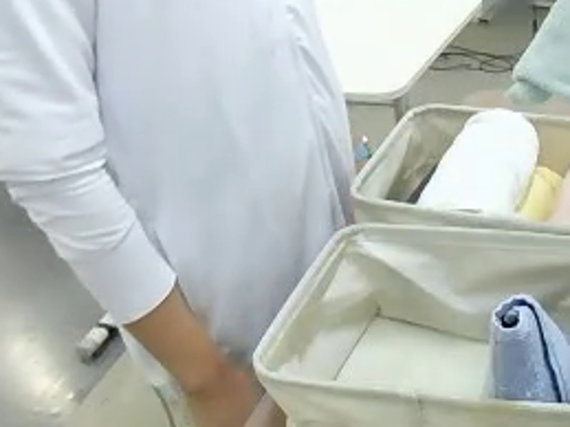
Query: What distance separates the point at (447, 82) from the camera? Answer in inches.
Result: 144.5
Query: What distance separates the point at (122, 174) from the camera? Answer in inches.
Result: 29.8
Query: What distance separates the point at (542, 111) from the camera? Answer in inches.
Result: 46.5
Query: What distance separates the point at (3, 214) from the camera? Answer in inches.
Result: 124.2
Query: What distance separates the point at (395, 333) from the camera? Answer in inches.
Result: 30.9
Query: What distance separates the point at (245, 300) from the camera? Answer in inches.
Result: 33.9
